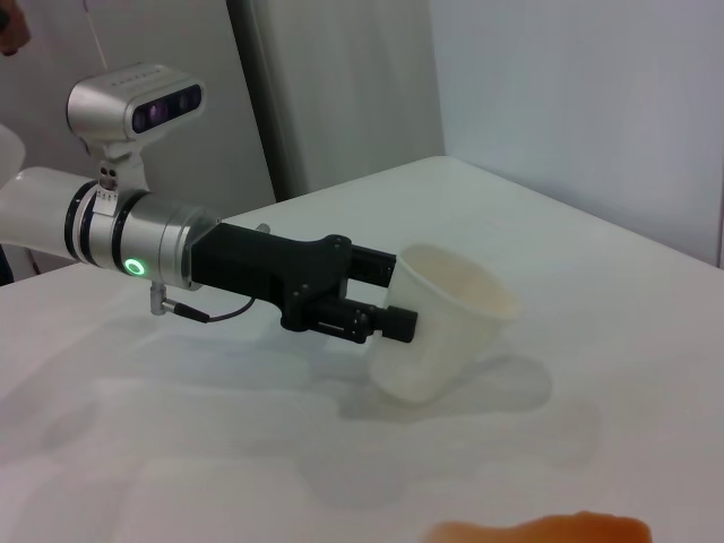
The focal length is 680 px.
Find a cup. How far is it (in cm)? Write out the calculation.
Pixel: (436, 334)
Opposite edges: (422, 403), (464, 257)
Apparent size = √((464 − 422)² + (403 − 257)²) = 152 px
True size ≈ 10.1 cm
Depth = focal length × true size / apparent size = 680 × 10.1 / 152 = 45.2 cm
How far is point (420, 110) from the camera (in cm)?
135.3
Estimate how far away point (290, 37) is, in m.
1.85
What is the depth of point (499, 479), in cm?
39.1
